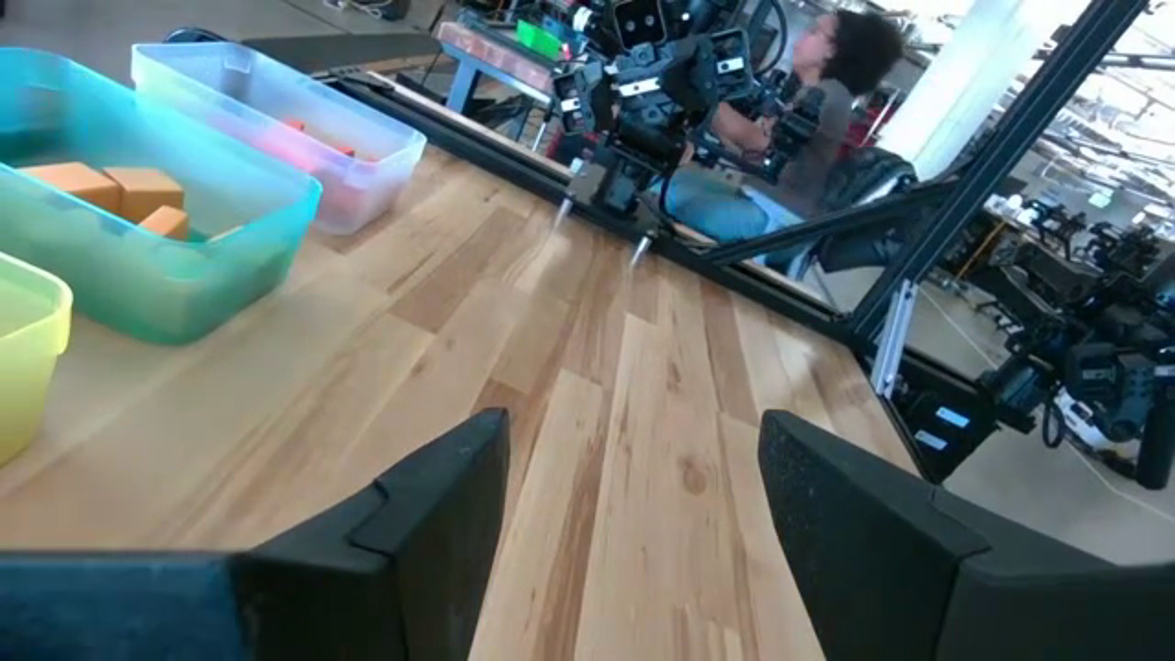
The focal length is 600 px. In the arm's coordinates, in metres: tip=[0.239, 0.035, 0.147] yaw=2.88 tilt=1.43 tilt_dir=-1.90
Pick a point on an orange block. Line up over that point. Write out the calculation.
Orange block: at (70, 177)
Going straight down, the gripper lands: below the image
Error right in the image ≈ -0.265 m
Error up in the image ≈ 0.232 m
Image right, in the arm's axes = (cos(yaw), sin(yaw)) = (cos(2.88), sin(2.88)) = (-0.966, 0.259)
Image up, in the arm's axes = (-sin(yaw), cos(yaw)) = (-0.259, -0.966)
Move = error right · image right + error up · image up = -0.265 · (-0.966, 0.259) + 0.232 · (-0.259, -0.966) = (0.196, -0.293) m
Target = tip + move = (0.239, 0.035) + (0.196, -0.293) = (0.435, -0.258) m
Length of the move = √(0.196² + (-0.293)²) = 0.353 m
Lined up before the move (within 0.02 m)? 0.353 ≥ 0.02, so no
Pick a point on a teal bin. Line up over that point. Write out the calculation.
Teal bin: at (160, 287)
Going straight down, the gripper lands: below the image
Error right in the image ≈ -0.174 m
Error up in the image ≈ 0.160 m
Image right, in the arm's axes = (cos(yaw), sin(yaw)) = (cos(2.88), sin(2.88)) = (-0.966, 0.259)
Image up, in the arm's axes = (-sin(yaw), cos(yaw)) = (-0.259, -0.966)
Move = error right · image right + error up · image up = -0.174 · (-0.966, 0.259) + 0.160 · (-0.259, -0.966) = (0.127, -0.200) m
Target = tip + move = (0.239, 0.035) + (0.127, -0.200) = (0.366, -0.165) m
Length of the move = √(0.127² + (-0.200)²) = 0.237 m
Lined up before the move (within 0.02 m)? 0.237 ≥ 0.02, so no
